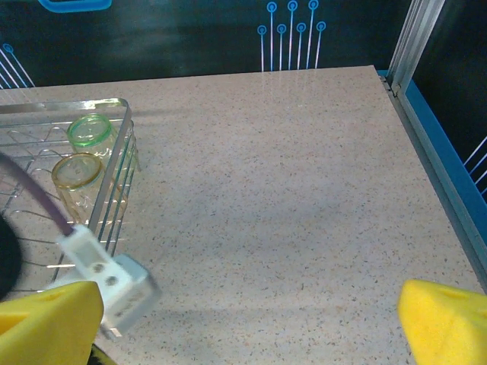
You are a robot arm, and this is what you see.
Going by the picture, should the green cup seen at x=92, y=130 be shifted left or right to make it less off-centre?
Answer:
Right.
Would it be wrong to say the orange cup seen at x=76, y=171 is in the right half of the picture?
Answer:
Yes.
